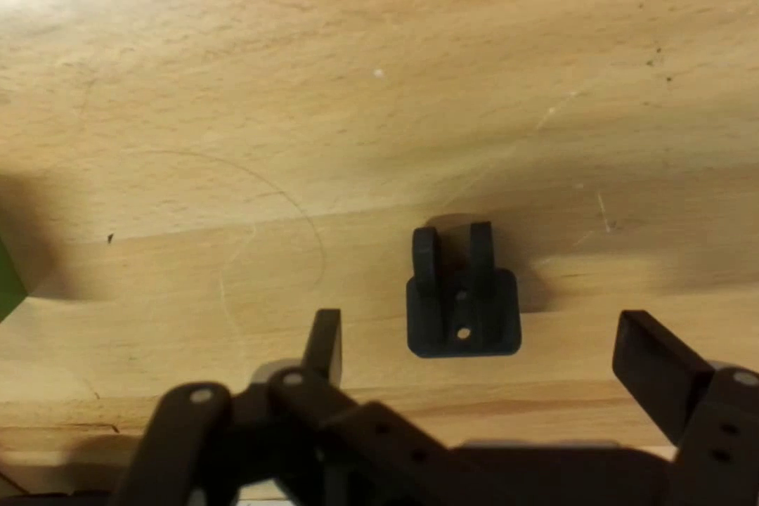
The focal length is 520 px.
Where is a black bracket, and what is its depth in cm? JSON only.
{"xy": [463, 314], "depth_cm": 18.4}
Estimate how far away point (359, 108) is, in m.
0.16
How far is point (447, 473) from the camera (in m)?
0.08
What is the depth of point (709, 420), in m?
0.09
